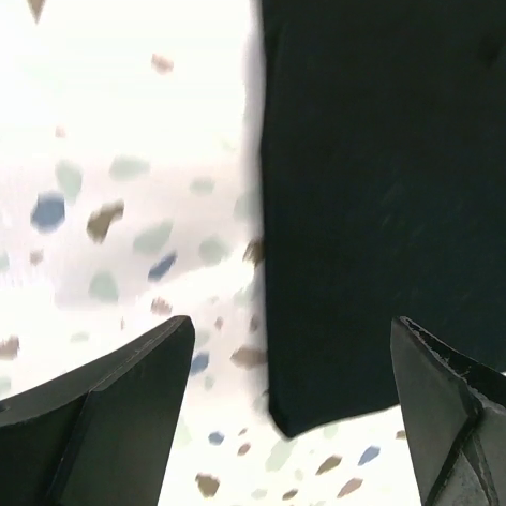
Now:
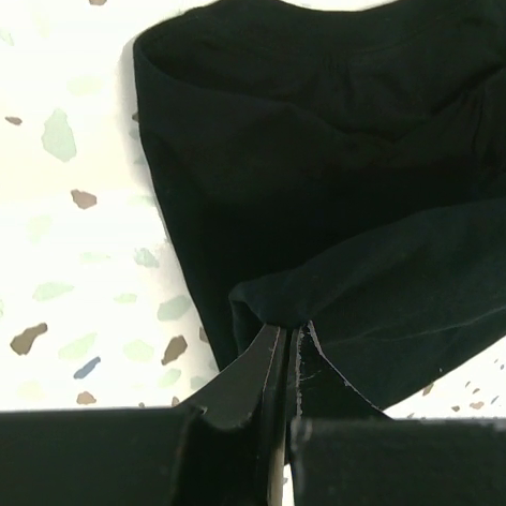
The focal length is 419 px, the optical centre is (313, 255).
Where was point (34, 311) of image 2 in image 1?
[111, 188]
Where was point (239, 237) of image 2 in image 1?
[318, 121]
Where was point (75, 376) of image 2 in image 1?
[150, 275]
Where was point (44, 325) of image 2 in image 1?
[121, 202]
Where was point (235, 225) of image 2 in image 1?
[313, 107]
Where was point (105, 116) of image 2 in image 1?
out of view
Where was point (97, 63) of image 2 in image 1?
out of view
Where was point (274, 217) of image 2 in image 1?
[353, 101]
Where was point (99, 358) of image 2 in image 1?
[175, 254]
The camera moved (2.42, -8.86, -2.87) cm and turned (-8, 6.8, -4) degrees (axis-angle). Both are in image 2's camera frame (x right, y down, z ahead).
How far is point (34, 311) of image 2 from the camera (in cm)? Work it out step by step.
Same point in image 1: (111, 188)
Lens distortion: small
Corrected for the turn = (111, 188) rotated by (8, -6.8, 4) degrees = (45, 102)
Parallax in y = 102 - 311 = -209 px
Pixels from centre = 102 - 255 = -153 px
Depth = (focal length · move down - pixels from centre · move ahead) / parallax = (419 · (-8.86) - (-153) · (-2.87)) / (-209) = (-3712.34 - 439.11) / (-209) = -4151.45 / (-209) = 19.9 cm
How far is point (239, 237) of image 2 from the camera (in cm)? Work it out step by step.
Same point in image 1: (318, 121)
Lens distortion: small
Corrected for the turn = (318, 121) rotated by (8, -6.8, 4) degrees = (279, 51)
Parallax in y = 51 - 237 = -186 px
Pixels from centre = 51 - 255 = -204 px
Depth = (focal length · move down - pixels from centre · move ahead) / parallax = (419 · (-8.86) - (-204) · (-2.87)) / (-186) = (-3712.34 - 585.48) / (-186) = -4297.82 / (-186) = 23.1 cm
